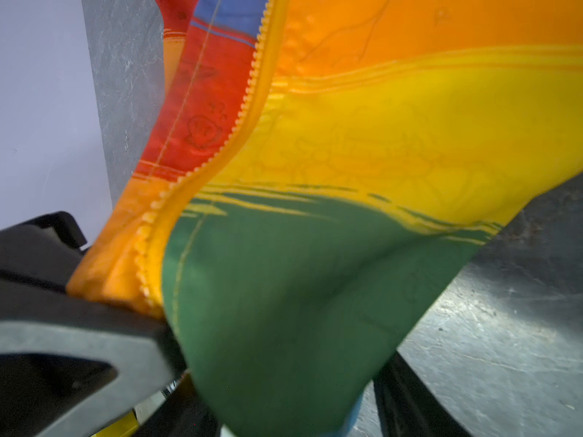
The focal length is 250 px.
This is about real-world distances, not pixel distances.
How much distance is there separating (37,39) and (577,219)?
81.8 cm

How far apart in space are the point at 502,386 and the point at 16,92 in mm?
799

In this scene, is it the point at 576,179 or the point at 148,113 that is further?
the point at 148,113

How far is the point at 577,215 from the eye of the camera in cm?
9.4

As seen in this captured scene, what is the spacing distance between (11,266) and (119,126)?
0.467 metres

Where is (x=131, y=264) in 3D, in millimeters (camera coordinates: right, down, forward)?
(-40, 11, 63)

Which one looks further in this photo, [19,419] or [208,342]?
[19,419]

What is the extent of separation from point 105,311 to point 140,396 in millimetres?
23

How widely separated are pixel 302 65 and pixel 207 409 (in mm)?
98

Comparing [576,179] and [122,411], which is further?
[576,179]

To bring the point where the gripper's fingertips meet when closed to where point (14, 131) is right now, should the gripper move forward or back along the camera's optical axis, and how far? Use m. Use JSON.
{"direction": "forward", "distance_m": 0.395}

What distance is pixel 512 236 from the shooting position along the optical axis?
10.9 centimetres

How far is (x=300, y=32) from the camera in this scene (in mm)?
80

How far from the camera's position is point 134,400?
0.067m

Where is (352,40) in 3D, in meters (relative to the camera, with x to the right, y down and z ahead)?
(0.020, -0.054, 0.077)

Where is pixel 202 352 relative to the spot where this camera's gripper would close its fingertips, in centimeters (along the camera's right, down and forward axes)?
(-2.3, -1.9, -3.8)

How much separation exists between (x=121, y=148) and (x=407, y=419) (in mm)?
552

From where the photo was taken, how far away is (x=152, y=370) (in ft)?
0.207

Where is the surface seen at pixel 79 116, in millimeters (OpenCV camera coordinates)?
(-464, -209, 549)

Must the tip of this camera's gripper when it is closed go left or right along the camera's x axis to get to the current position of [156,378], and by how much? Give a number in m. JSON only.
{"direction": "left", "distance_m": 0.037}

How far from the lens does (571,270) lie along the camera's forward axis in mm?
98

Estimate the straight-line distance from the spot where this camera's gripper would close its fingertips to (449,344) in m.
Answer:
0.095

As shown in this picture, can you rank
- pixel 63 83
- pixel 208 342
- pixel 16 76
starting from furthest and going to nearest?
pixel 63 83, pixel 16 76, pixel 208 342

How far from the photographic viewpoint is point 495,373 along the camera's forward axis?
0.122 meters

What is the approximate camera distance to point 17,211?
19.64 inches

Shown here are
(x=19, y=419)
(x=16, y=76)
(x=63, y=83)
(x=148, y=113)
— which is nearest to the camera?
(x=19, y=419)

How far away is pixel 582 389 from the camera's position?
0.102m
